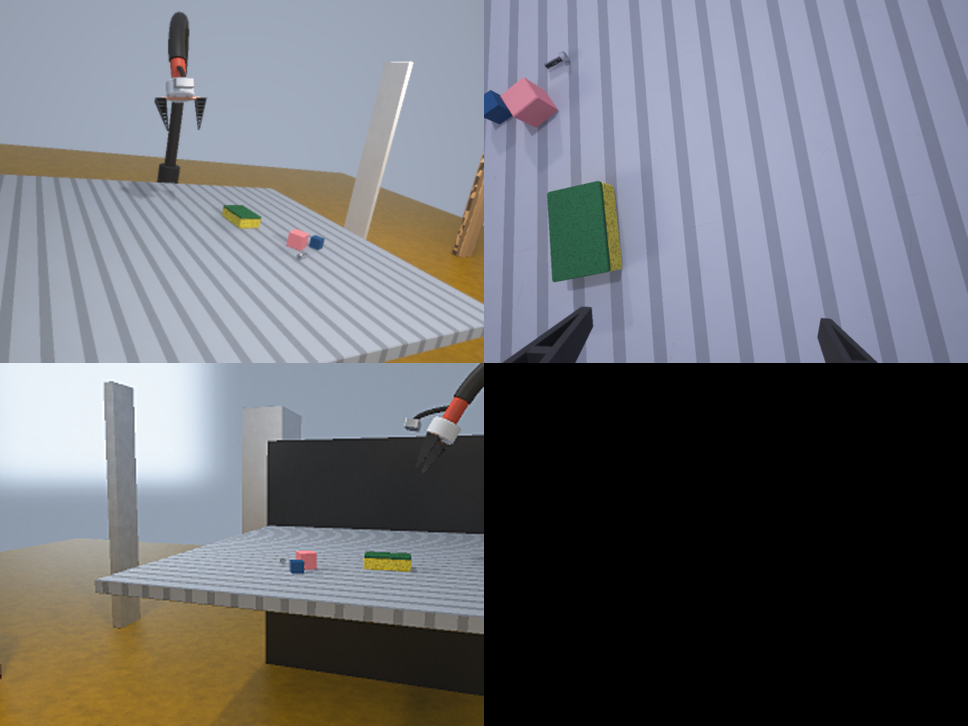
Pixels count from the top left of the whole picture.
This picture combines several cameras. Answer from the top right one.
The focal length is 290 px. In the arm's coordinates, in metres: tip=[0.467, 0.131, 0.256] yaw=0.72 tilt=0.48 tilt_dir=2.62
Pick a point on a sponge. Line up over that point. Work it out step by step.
Sponge: pixel (583, 230)
Going straight down, the gripper lands at: (747, 262)
Gap right in the image ≈ -0.193 m
Gap up in the image ≈ 0.027 m
Image right, in the arm's axes = (cos(yaw), sin(yaw)) = (cos(0.72), sin(0.72)) = (0.752, 0.659)
Image up, in the arm's axes = (-sin(yaw), cos(yaw)) = (-0.659, 0.752)
Move = gap right × image right + gap up × image up = -0.193 × (0.752, 0.659) + 0.027 × (-0.659, 0.752) = (-0.163, -0.107) m
Goal = tip + move = (0.467, 0.131) + (-0.163, -0.107) = (0.304, 0.024) m
Distance to move = √((-0.163)² + (-0.107)²) = 0.195 m
Lined up already (within 0.02 m)? 0.195 ≥ 0.02, so no
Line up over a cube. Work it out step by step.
Cube: pixel (528, 103)
Going straight down, the gripper lands at: (747, 262)
Gap right in the image ≈ -0.291 m
Gap up in the image ≈ 0.186 m
Image right, in the arm's axes = (cos(yaw), sin(yaw)) = (cos(0.72), sin(0.72)) = (0.752, 0.659)
Image up, in the arm's axes = (-sin(yaw), cos(yaw)) = (-0.659, 0.752)
Move = gap right × image right + gap up × image up = -0.291 × (0.752, 0.659) + 0.186 × (-0.659, 0.752) = (-0.341, -0.052) m
Goal = tip + move = (0.467, 0.131) + (-0.341, -0.052) = (0.126, 0.079) m
Distance to move = √((-0.341)² + (-0.052)²) = 0.345 m
Lined up already (within 0.02 m)? 0.345 ≥ 0.02, so no
